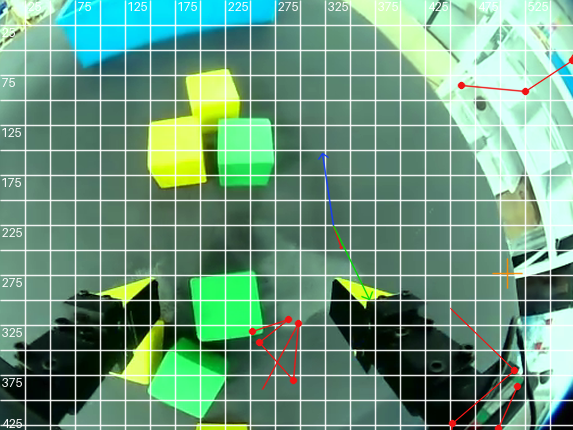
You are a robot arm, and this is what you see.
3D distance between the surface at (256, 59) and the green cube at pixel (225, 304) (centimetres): 19
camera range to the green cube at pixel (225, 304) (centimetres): 10
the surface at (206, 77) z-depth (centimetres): 13
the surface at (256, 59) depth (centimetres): 18
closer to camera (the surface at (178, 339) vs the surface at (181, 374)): surface at (181, 374)
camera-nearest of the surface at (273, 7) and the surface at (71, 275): surface at (71, 275)
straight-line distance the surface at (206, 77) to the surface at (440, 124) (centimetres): 22
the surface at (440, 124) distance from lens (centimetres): 20
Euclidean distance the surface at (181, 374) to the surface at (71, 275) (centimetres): 10
